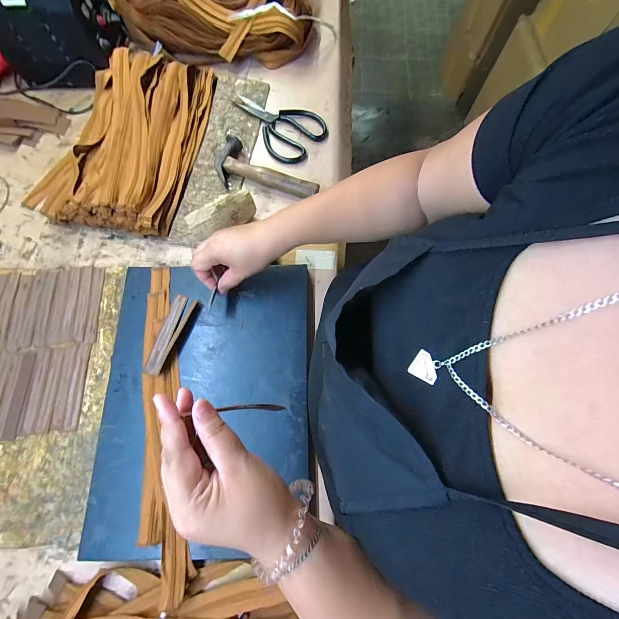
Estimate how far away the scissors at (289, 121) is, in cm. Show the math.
Edges: (233, 103), (327, 125)
Real span across the view ~ 19.2 cm
Span in the image = sqrt((327 - 233)**2 + (125 - 103)**2) = 97 px
Focal length ~ 290 px
Depth = focal length * real span / span in the image = 290 * 19.2 / 97 = 57.4 cm
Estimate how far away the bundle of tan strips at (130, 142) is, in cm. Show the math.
Edges: (155, 55), (94, 227)
Real span across the view ~ 34.4 cm
Span in the image = sqrt((155 - 94)**2 + (227 - 55)**2) = 182 px
Depth = focal length * real span / span in the image = 290 * 34.4 / 182 = 54.8 cm
